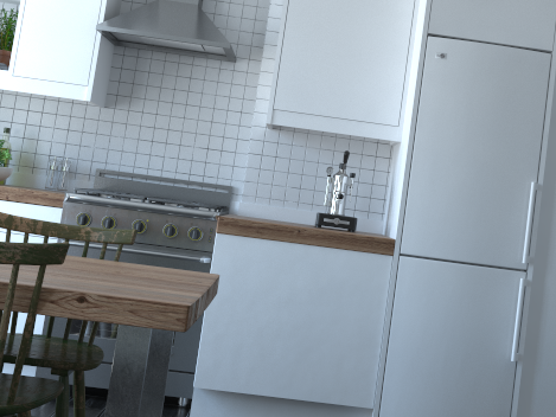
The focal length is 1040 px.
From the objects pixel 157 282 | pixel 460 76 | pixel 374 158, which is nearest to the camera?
pixel 157 282

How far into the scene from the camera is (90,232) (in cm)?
361

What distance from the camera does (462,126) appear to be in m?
4.59

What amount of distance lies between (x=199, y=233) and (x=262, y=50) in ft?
3.89

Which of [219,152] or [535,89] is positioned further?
[219,152]

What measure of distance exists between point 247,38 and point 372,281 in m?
1.58

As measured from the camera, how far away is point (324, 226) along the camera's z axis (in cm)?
530

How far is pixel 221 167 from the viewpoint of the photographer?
5472mm

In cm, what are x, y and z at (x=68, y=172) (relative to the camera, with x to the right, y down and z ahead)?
(-105, -19, 541)

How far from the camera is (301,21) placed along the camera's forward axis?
494 cm

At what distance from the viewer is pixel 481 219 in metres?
4.59

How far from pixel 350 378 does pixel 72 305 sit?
2.34m

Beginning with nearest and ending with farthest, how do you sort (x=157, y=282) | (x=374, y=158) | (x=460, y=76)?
(x=157, y=282) → (x=460, y=76) → (x=374, y=158)

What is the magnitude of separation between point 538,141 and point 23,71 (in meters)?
2.47

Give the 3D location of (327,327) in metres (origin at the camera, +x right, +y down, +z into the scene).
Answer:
(0.22, 0.51, 4.63)

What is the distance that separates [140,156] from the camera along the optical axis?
548 cm

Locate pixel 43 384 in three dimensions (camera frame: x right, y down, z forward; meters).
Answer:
(-0.59, 0.44, 2.81)

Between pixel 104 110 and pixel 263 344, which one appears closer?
pixel 263 344

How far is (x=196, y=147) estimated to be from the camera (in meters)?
5.48

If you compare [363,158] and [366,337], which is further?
[363,158]

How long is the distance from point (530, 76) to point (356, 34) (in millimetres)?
870

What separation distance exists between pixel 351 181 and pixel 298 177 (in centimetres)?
37

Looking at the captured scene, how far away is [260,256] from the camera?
464 centimetres
